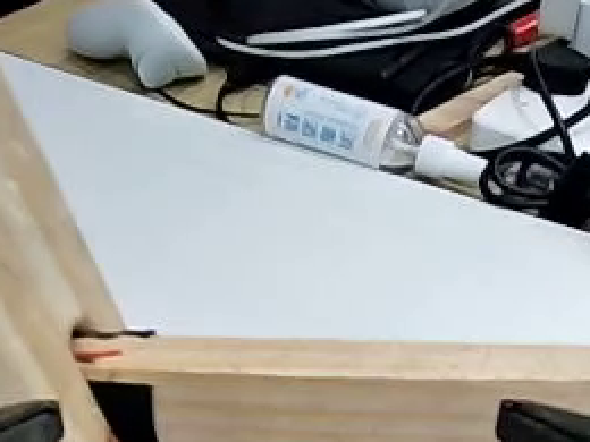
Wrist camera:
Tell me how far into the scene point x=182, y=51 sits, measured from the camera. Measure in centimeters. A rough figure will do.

Close to 52 cm.

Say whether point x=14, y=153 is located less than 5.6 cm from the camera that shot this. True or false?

false

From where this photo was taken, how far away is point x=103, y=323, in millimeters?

125 mm, roughly.

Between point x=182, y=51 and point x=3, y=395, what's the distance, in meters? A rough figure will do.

Roughly 0.44 m.

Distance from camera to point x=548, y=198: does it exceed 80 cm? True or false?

false

